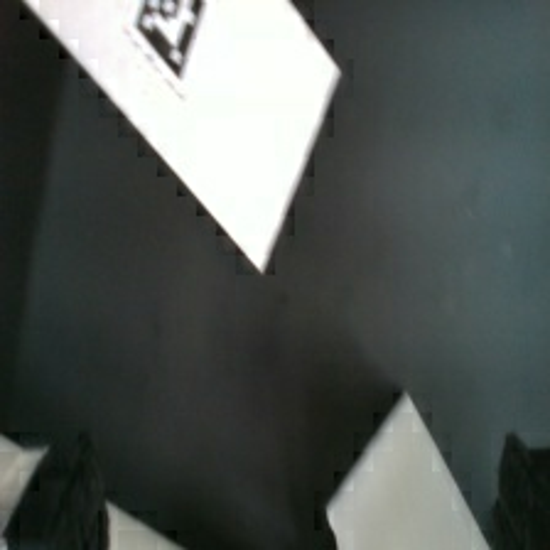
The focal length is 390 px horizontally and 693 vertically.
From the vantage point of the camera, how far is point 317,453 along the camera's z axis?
0.729 ft

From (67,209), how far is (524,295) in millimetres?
240

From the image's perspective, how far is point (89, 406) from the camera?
0.689ft

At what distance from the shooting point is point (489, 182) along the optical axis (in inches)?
7.92

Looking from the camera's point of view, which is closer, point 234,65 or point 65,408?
point 234,65

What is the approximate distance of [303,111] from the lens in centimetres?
16.0

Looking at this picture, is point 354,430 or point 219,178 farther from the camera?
point 354,430

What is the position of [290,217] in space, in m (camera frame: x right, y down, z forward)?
(0.006, -0.015, 0.199)

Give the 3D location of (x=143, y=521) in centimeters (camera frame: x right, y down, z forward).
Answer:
(-7.8, 8.1, 22.4)

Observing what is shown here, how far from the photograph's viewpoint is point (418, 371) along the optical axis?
0.217 meters

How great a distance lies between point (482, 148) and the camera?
0.650 ft

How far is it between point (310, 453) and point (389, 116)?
0.112m

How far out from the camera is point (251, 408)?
8.48 inches

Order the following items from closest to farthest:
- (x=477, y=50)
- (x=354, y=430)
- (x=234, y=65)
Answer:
(x=234, y=65), (x=477, y=50), (x=354, y=430)

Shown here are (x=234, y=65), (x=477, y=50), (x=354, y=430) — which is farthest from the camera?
(x=354, y=430)

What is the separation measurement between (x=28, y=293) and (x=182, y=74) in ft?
0.362

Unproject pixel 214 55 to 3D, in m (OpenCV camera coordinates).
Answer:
(-0.026, -0.048, 0.155)

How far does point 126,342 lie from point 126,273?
22mm

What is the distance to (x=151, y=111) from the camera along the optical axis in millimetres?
158

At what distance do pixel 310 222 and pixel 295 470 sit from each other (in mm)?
82

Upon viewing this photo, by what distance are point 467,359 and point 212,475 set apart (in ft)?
0.486

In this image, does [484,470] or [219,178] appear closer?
[219,178]

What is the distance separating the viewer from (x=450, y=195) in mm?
201
